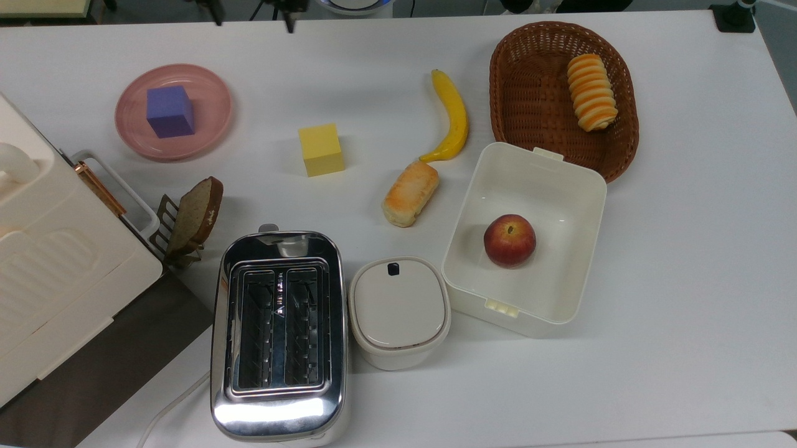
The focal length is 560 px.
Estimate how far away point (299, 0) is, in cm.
63.4
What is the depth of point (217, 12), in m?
0.68
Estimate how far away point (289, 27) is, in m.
0.68
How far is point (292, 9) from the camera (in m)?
0.66
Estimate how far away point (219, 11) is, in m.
0.69
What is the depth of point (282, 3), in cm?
64.4
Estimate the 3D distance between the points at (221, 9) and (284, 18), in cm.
9.1
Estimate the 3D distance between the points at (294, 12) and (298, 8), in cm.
3.1
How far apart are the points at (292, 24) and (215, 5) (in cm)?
9.5
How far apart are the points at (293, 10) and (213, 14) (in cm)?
10.4
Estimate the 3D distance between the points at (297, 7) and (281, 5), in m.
0.02
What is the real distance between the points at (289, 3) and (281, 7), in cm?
1.1
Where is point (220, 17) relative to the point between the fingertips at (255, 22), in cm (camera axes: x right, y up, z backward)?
-4.2, 0.5, 0.7
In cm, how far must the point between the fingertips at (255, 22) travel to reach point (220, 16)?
4.3
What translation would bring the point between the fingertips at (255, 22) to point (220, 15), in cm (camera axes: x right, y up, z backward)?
-4.2, 0.6, 0.7
